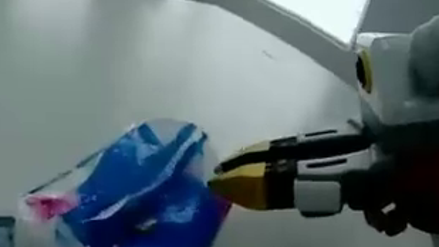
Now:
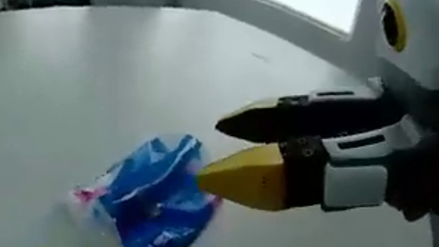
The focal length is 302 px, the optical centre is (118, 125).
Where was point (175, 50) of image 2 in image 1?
[200, 34]
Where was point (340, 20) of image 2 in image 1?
[339, 31]
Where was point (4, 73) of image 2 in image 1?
[29, 33]
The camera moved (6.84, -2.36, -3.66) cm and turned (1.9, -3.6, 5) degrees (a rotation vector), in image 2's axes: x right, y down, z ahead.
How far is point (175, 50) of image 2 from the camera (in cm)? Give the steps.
Match in image 1: (200, 34)
Lens distortion: too large to triangulate
Estimated depth ≈ 60.8 cm
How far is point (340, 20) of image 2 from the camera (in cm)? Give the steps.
Match in image 1: (339, 31)
Lens distortion: too large to triangulate
Estimated depth ≈ 150.5 cm
